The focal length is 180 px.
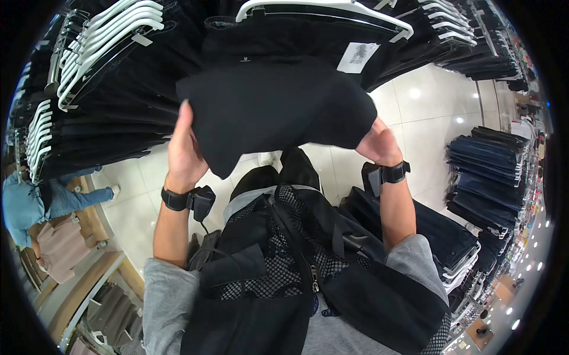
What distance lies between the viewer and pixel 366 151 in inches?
11.53

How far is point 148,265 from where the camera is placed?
25.6cm

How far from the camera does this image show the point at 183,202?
28.2 cm

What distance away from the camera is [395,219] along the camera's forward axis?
0.319 metres

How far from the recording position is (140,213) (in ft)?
4.190

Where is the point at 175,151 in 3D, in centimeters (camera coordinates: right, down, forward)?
(-14.0, -3.8, 21.3)

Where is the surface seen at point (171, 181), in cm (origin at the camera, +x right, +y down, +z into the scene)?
(-17.4, 0.3, 25.5)

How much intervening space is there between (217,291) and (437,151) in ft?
7.064

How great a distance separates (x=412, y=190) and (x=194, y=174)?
5.870ft

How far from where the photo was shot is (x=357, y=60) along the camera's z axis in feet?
1.198

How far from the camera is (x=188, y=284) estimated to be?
0.843 feet

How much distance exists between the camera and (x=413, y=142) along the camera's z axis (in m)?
1.276

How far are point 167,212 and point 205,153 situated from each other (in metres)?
0.144

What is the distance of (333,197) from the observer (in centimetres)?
145.3

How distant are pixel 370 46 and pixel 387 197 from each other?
1.135ft

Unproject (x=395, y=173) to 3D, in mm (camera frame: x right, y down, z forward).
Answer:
(211, -13, 283)

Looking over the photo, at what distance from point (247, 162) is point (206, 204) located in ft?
3.390

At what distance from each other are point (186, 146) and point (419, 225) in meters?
1.131
